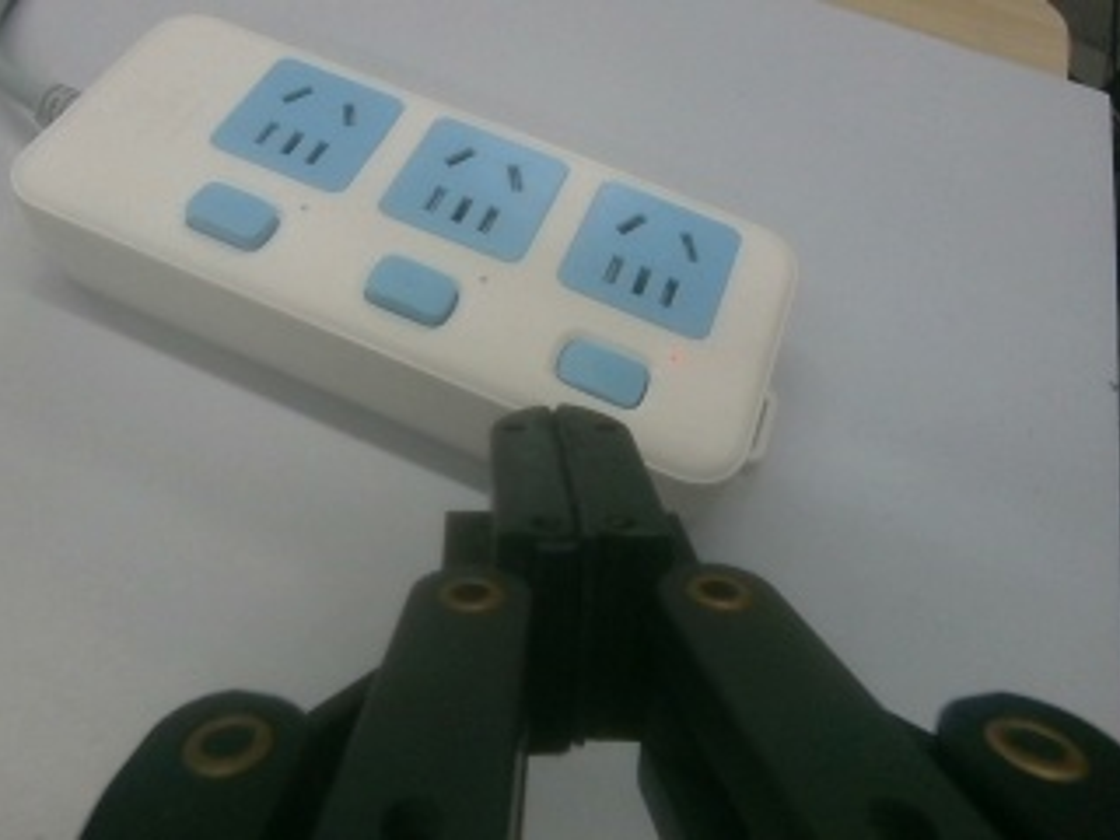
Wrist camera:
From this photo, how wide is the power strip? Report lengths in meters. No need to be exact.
Approx. 0.07 meters.
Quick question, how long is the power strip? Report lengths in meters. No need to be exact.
Approx. 0.16 meters.
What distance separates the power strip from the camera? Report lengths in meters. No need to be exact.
Approx. 0.16 meters.
